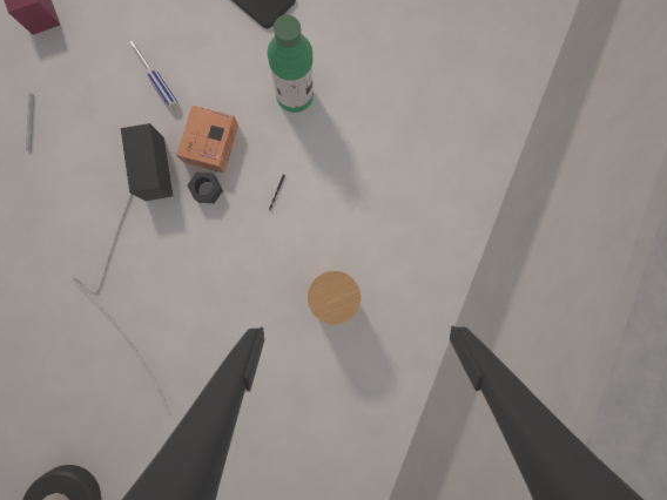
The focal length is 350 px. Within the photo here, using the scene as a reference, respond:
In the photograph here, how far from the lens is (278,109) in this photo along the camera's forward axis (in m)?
0.518

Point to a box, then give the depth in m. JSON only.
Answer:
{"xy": [208, 139], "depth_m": 0.478}

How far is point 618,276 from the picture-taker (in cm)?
41.0

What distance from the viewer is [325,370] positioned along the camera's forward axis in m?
0.481

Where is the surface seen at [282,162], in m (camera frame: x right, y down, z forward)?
(-0.075, -0.127, 0.510)

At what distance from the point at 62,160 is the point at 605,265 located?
2.409 feet

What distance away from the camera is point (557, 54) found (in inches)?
21.64

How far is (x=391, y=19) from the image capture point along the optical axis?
543mm

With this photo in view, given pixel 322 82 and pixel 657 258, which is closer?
pixel 322 82

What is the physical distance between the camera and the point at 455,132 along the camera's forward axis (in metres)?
0.528

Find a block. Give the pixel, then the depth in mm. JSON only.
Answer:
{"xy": [146, 162], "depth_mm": 455}

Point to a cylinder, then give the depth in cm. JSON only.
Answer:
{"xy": [334, 297], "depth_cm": 40.6}

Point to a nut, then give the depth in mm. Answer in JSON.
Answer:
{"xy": [197, 183], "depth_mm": 489}

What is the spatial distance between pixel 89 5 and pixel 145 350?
517 mm

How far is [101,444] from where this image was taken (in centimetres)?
45.5

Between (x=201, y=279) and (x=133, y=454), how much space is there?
0.809 ft

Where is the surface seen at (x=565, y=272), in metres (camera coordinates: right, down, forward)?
(0.324, 0.032, 0.500)

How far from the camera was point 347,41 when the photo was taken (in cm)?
53.5

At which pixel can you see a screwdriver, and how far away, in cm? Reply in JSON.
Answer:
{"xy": [157, 81], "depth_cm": 49.8}

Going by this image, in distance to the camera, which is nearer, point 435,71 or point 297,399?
point 297,399

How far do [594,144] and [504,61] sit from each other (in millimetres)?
193

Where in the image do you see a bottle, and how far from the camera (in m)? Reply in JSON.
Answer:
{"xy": [291, 65], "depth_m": 0.418}

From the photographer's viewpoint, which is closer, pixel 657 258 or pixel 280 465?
pixel 280 465
